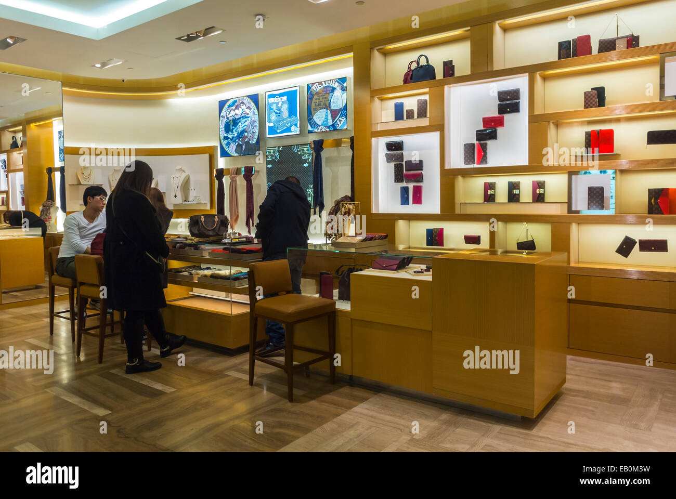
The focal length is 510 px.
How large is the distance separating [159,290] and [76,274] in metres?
1.20

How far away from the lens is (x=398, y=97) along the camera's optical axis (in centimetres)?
571

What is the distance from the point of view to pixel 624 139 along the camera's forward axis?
176 inches

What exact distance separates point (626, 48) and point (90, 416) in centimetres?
485

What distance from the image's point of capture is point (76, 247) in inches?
204

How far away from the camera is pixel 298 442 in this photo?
2.81 meters

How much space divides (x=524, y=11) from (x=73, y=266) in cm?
483

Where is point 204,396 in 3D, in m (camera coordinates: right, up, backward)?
(-0.92, -1.02, -3.54)

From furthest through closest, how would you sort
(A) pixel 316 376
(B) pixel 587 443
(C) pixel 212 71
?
(C) pixel 212 71 → (A) pixel 316 376 → (B) pixel 587 443

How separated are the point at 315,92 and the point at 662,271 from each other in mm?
4268

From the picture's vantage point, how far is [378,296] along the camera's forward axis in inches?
136

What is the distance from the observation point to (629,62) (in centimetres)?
427

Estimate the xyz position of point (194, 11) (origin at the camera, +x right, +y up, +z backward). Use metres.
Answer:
(-1.30, 2.15, -4.64)

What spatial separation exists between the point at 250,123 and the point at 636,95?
15.4 ft

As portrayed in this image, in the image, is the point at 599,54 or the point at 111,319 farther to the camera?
the point at 111,319

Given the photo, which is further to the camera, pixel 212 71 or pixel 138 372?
pixel 212 71

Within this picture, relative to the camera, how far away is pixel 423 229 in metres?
5.70

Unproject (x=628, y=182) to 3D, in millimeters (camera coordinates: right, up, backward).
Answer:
(2544, 584, -4500)

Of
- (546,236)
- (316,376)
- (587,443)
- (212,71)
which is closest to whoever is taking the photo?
(587,443)

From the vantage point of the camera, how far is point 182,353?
15.0 ft

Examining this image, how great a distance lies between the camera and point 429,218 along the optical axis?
17.2 feet

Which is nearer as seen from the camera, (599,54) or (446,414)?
(446,414)

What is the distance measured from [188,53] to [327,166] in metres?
2.06
